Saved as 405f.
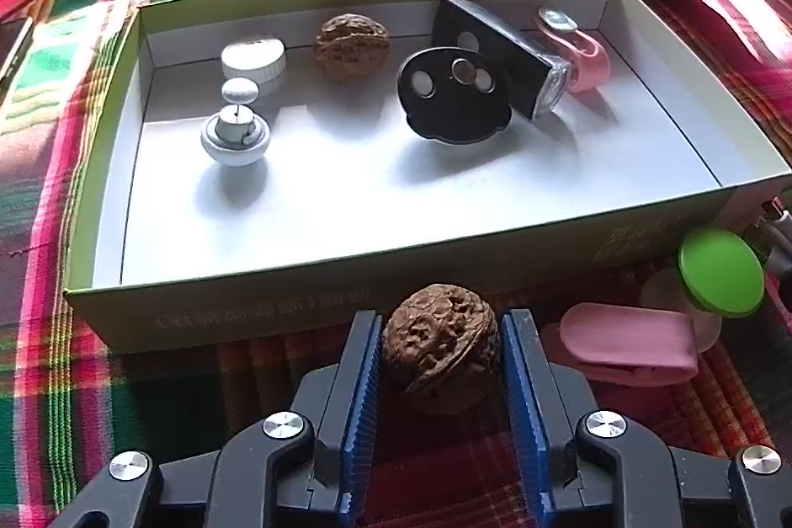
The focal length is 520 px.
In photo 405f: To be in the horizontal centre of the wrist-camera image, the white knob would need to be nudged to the right.
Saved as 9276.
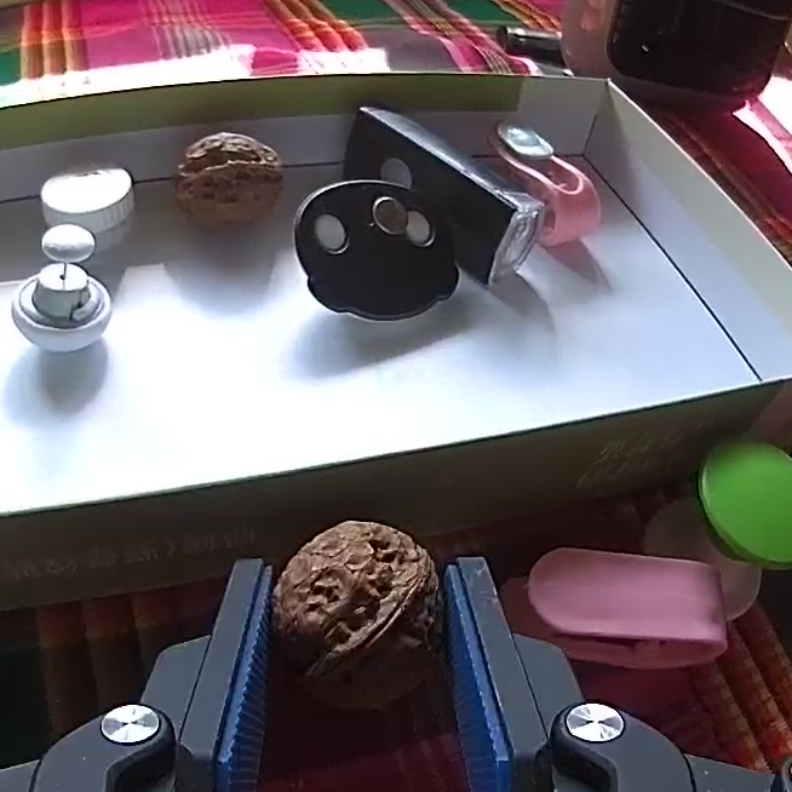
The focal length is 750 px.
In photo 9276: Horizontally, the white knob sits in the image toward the left.
